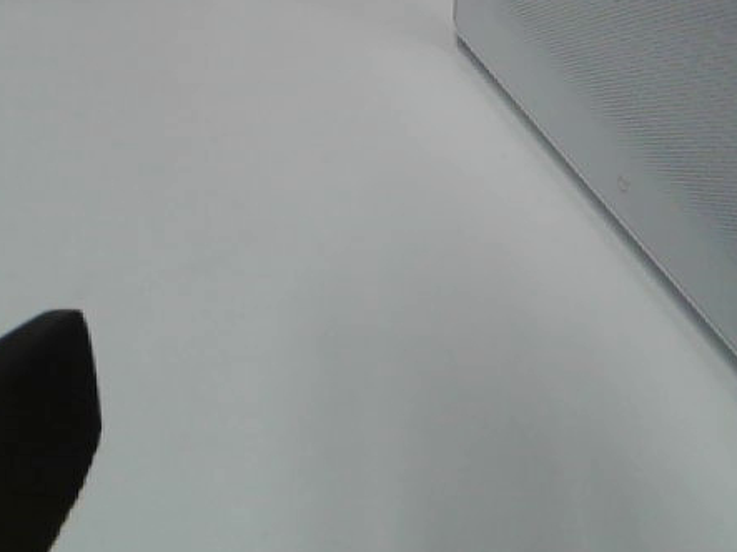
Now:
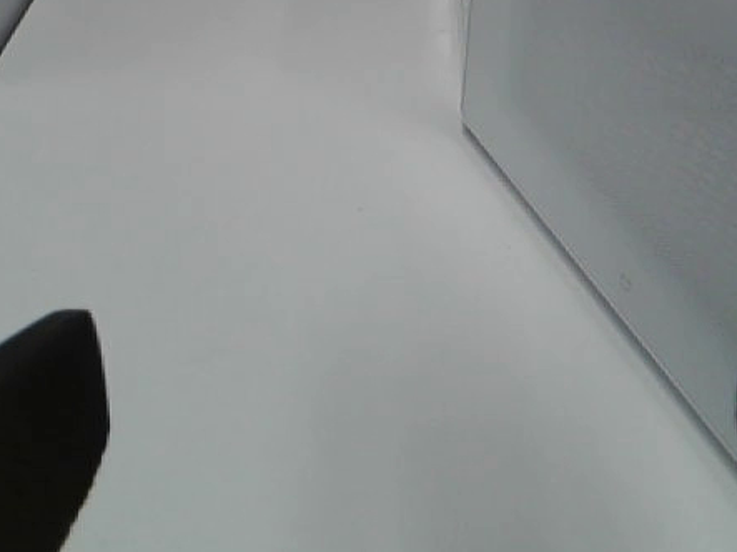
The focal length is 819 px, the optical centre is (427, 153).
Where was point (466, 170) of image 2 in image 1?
[460, 81]
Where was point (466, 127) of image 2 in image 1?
[460, 38]
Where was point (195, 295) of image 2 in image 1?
[186, 209]
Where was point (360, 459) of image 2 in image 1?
[357, 363]
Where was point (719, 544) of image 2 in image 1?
[719, 436]
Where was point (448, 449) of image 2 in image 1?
[446, 352]
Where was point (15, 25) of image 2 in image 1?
out of view
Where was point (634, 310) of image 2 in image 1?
[633, 212]
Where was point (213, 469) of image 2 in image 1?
[210, 376]
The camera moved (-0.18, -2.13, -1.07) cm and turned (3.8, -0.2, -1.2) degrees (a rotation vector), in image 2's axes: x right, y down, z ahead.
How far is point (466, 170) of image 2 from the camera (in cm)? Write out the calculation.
Same point in image 1: (460, 81)
Lens distortion: small
With the camera's turn undone = (460, 81) rotated by (-3.8, 0.2, 1.2) degrees = (464, 136)
Disparity in y = 136 - 170 = -34 px
Pixels from centre = 136 - 153 = -17 px
Depth = (focal length × move down - pixels from centre × move ahead) / disparity = (819 × (-2.13) - (-17) × (-1.07)) / (-34) = (-1744.47 - 18.19) / (-34) = -1762.66 / (-34) = 51.8 cm
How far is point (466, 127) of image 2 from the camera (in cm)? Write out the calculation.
Same point in image 1: (460, 38)
Lens distortion: small
With the camera's turn undone = (460, 38) rotated by (-3.8, 0.2, 1.2) degrees = (464, 94)
Disparity in y = 94 - 127 = -33 px
Pixels from centre = 94 - 153 = -59 px
Depth = (focal length × move down - pixels from centre × move ahead) / disparity = (819 × (-2.13) - (-59) × (-1.07)) / (-33) = (-1744.47 - 63.13) / (-33) = -1807.6 / (-33) = 54.8 cm
